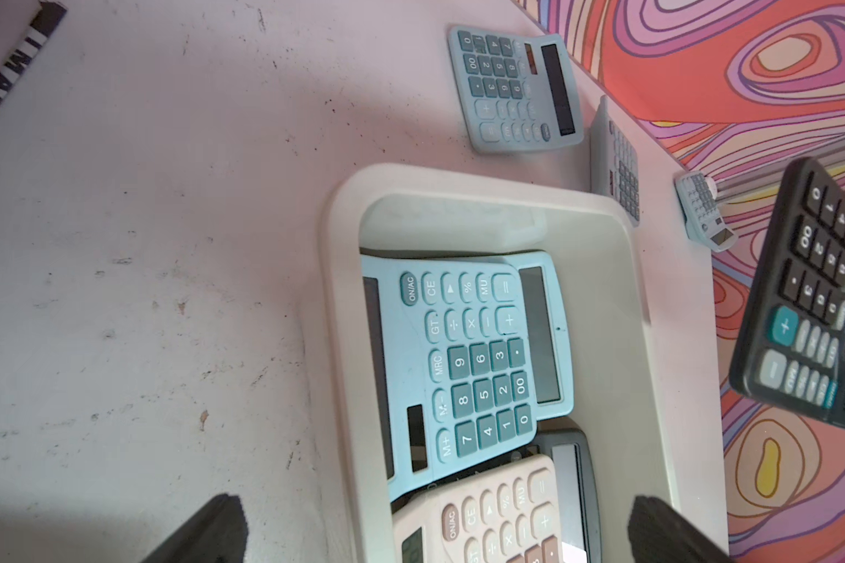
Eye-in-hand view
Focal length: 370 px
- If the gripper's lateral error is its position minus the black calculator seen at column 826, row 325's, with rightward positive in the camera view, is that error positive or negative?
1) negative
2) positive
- 1)
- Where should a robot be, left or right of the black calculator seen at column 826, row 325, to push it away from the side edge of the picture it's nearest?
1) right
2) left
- 1)
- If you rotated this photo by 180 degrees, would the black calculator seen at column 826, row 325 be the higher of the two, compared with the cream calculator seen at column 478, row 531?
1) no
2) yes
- 1)
